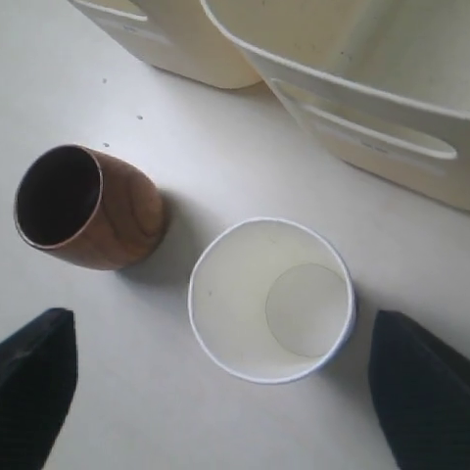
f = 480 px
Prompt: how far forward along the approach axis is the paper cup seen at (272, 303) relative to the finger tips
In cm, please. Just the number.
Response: 15.7

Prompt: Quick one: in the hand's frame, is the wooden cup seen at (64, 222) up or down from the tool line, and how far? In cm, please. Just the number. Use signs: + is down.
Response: +4.9

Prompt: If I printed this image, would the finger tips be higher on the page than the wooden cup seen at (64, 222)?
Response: no

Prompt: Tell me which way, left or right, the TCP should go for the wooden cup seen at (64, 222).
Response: left

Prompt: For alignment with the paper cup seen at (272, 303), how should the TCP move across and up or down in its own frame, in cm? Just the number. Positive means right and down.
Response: [+2.9, +8.2]

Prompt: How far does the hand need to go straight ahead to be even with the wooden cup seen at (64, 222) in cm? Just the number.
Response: 20.7

